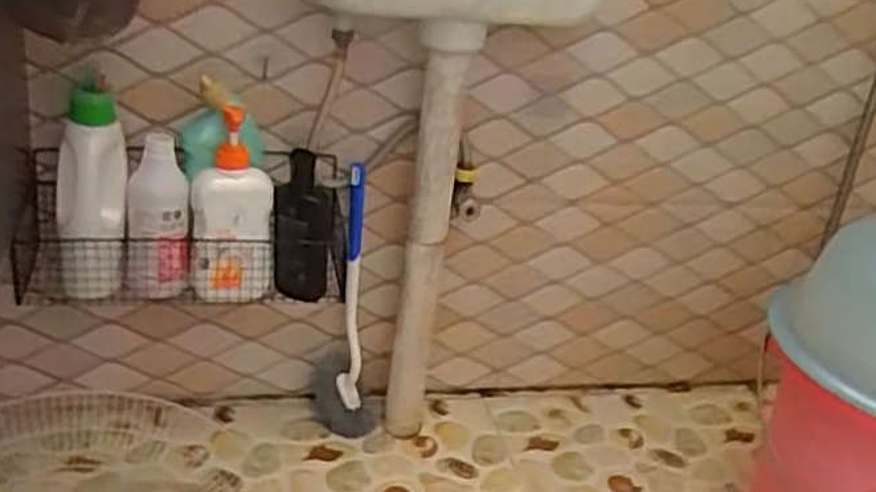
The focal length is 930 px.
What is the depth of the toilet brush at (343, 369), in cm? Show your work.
Edge pixels: (350, 165), (360, 436)
Actual span across the line of sight ~ 34.7 cm
Span in pixels = sqrt((360 - 350)**2 + (436 - 165)**2) = 271 px
Depth = focal length * actual span / span in pixels = 930 * 34.7 / 271 = 119.1 cm
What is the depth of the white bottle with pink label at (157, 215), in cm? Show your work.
Edge pixels: (158, 131), (156, 299)
Actual span across the line of sight ~ 18.7 cm
Span in pixels = sqrt((158 - 156)**2 + (299 - 131)**2) = 168 px
Depth = focal length * actual span / span in pixels = 930 * 18.7 / 168 = 103.5 cm
